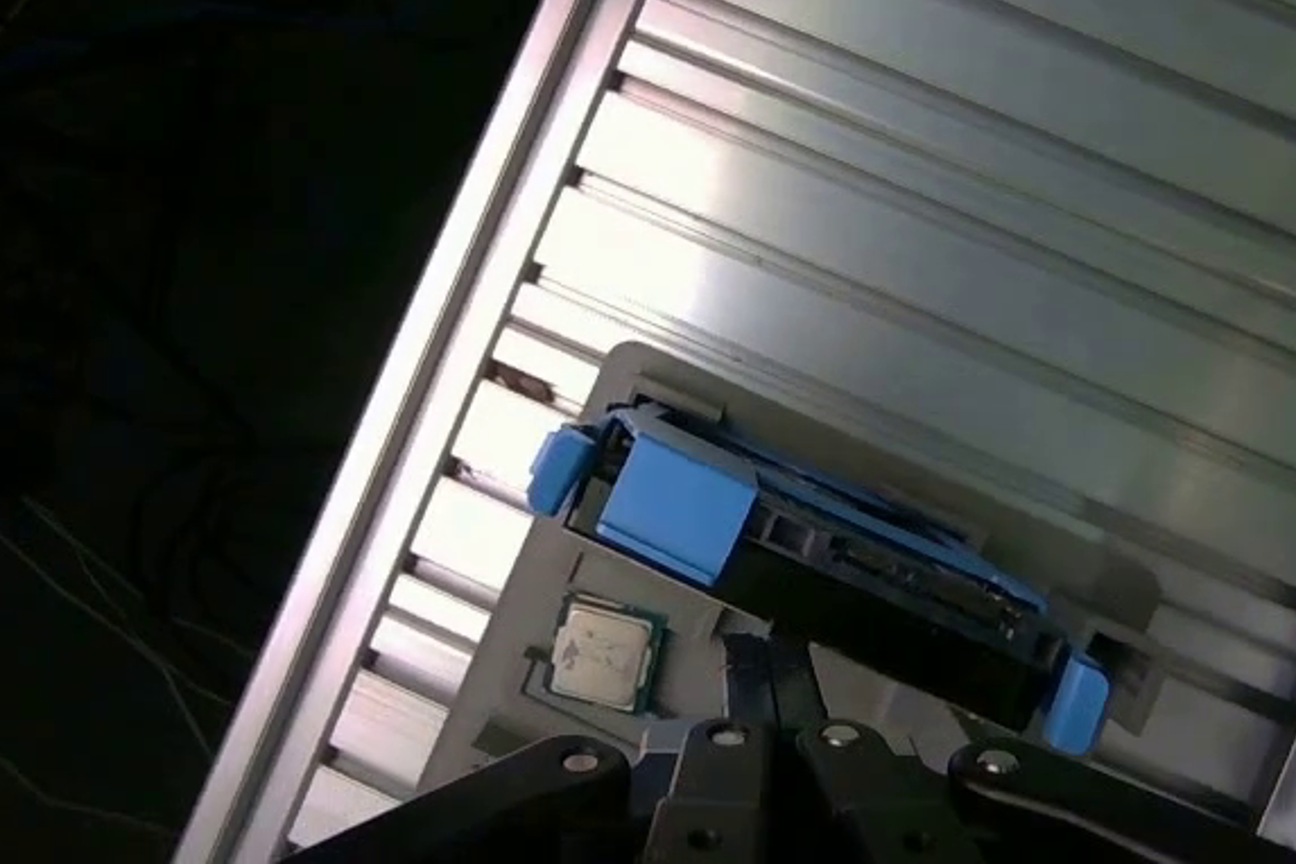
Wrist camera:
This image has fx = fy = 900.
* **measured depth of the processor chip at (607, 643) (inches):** 12.3
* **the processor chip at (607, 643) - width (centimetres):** 3.6
